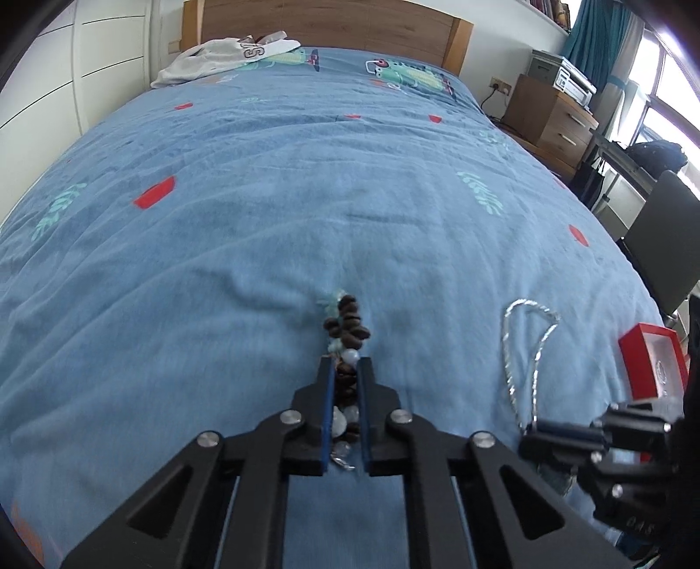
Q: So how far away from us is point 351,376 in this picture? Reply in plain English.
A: The distance from the camera to point 351,376 is 11.7 cm.
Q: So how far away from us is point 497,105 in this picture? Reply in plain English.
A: The distance from the camera to point 497,105 is 124.4 cm.
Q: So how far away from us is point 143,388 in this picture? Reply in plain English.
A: The distance from the camera to point 143,388 is 10.0 cm.
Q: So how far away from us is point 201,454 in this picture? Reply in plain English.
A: The distance from the camera to point 201,454 is 5.8 cm.
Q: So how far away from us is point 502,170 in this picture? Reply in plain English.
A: The distance from the camera to point 502,170 is 36.5 cm.
